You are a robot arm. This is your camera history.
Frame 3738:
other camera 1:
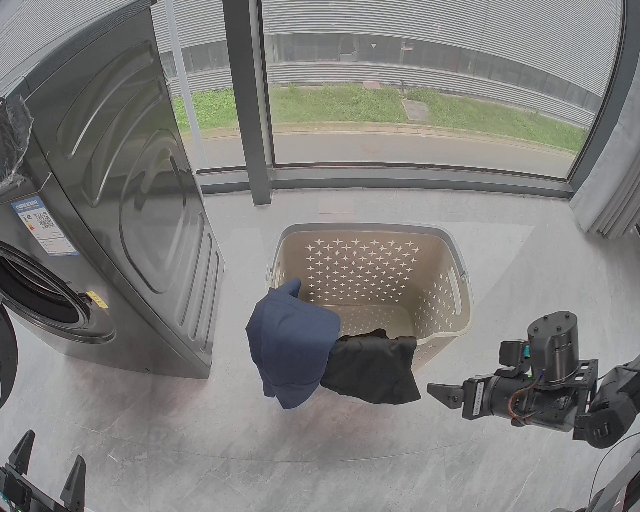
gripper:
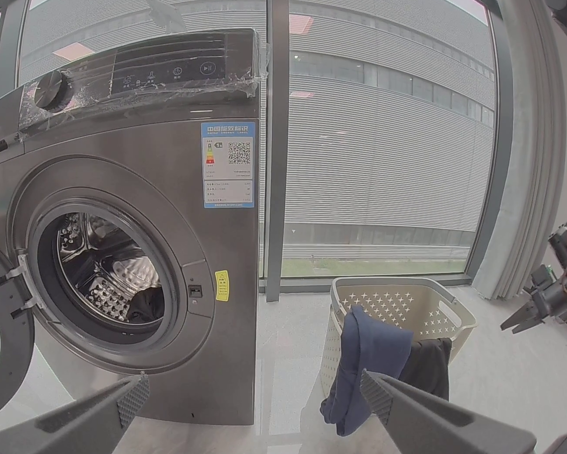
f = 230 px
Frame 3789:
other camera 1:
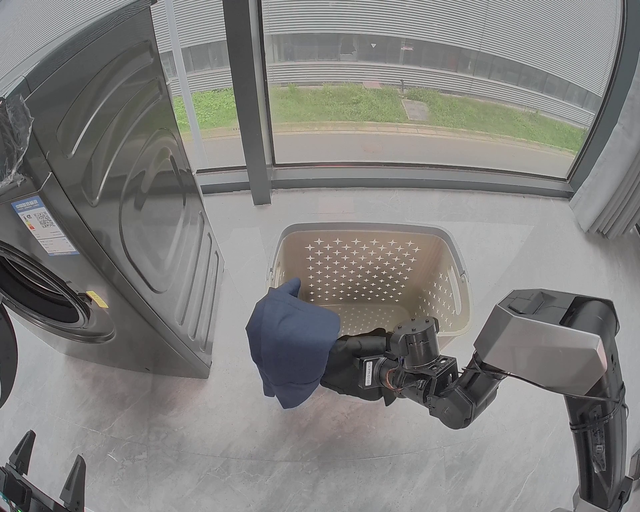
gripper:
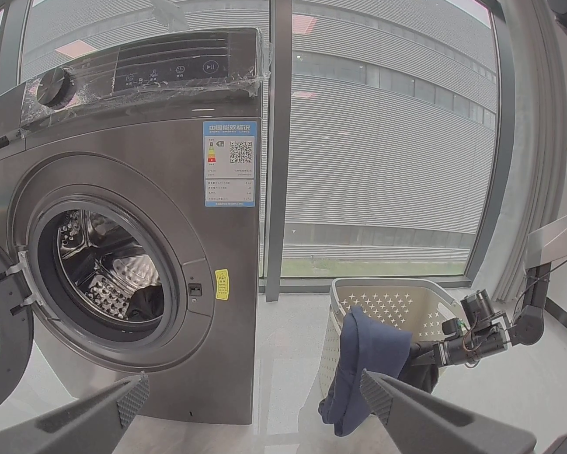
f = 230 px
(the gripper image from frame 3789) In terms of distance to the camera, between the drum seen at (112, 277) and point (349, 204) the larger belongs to point (349, 204).
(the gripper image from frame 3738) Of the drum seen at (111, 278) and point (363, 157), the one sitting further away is point (363, 157).
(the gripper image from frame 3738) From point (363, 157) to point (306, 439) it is 116.7 centimeters.
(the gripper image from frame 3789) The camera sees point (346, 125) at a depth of 105.0 centimeters.
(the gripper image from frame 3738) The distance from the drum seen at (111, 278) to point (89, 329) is 26.6 centimeters.
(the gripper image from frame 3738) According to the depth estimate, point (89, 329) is 34.7 centimeters from the camera.
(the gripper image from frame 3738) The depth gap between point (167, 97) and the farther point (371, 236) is 101.2 centimeters.
